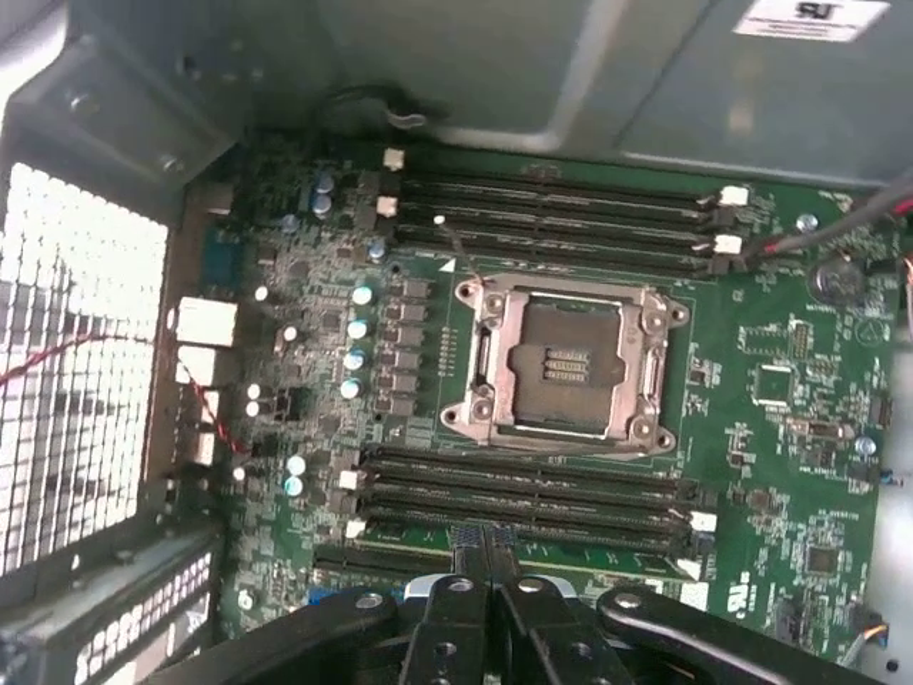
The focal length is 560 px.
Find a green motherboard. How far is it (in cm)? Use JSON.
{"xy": [388, 253], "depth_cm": 25.2}
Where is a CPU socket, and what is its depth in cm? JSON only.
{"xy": [565, 353], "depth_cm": 24.7}
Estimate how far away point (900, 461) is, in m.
0.246
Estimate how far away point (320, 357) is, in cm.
25.3
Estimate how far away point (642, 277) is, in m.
0.248
